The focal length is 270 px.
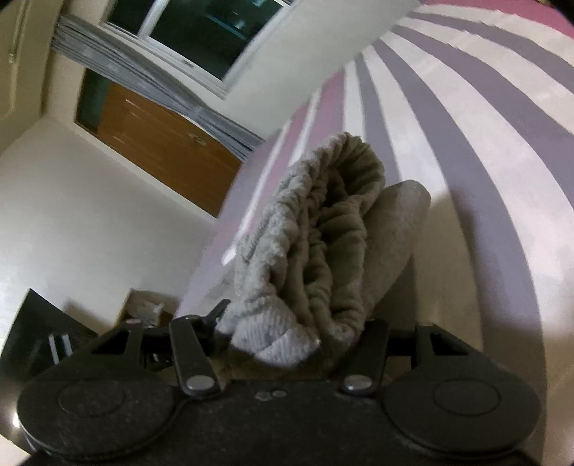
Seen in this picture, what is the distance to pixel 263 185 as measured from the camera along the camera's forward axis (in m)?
0.750

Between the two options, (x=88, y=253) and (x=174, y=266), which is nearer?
(x=88, y=253)

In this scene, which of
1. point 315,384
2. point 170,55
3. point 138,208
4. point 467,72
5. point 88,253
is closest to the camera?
point 315,384

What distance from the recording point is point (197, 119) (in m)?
1.703

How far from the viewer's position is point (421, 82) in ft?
1.166

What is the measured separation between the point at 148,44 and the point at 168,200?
1.539 meters

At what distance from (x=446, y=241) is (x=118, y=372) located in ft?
0.789

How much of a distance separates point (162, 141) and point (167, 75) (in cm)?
61.2

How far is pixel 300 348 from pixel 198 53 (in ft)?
7.075

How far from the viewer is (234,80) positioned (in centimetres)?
157.2

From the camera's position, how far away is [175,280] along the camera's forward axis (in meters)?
2.219

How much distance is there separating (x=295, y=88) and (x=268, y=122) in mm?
335

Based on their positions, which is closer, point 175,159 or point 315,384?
point 315,384

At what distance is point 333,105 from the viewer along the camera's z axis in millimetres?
659

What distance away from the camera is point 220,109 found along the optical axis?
5.711 feet

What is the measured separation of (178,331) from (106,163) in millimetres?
2829

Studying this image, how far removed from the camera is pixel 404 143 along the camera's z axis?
0.321 meters

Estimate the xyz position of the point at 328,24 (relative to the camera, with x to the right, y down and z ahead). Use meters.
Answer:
(0.252, -1.340, 1.178)

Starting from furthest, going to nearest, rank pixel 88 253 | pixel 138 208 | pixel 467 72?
pixel 138 208 → pixel 88 253 → pixel 467 72

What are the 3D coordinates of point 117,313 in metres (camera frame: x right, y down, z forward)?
(-1.391, 0.573, 1.773)

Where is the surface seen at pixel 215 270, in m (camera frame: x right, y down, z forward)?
(-0.194, 0.072, 0.688)

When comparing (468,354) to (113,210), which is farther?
(113,210)

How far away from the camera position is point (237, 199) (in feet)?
3.045
